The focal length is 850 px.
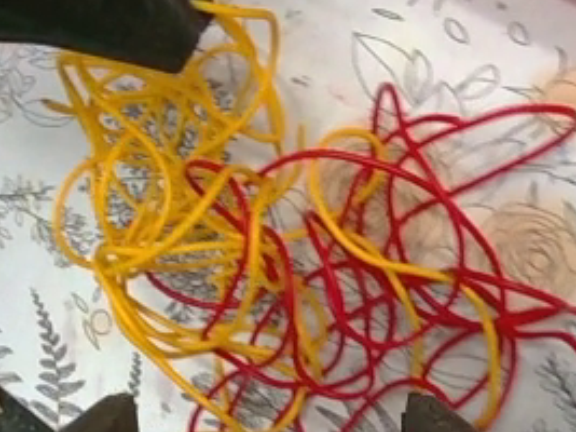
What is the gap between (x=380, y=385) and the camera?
0.705 ft

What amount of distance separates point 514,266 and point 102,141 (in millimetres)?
120

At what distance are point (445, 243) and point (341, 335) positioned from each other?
3.6cm

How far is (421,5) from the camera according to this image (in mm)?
220

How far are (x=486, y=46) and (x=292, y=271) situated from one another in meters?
0.074

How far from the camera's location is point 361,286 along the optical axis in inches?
8.58

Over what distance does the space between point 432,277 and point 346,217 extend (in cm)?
3.0

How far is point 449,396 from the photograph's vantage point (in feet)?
0.681

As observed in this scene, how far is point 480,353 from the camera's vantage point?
205 mm

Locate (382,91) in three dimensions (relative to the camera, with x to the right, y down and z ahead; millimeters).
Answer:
(24, -31, 222)

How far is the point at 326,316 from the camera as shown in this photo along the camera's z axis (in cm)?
22.2

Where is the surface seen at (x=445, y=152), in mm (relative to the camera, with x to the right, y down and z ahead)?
(39, -15, 214)

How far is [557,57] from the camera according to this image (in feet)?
0.674

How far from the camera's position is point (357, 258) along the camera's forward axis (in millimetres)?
218

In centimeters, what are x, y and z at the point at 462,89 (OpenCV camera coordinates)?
(4.3, -3.1, 21.4)

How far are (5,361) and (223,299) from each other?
0.292 feet

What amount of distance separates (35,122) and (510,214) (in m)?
0.150

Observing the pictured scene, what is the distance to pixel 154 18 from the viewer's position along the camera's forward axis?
15.6cm
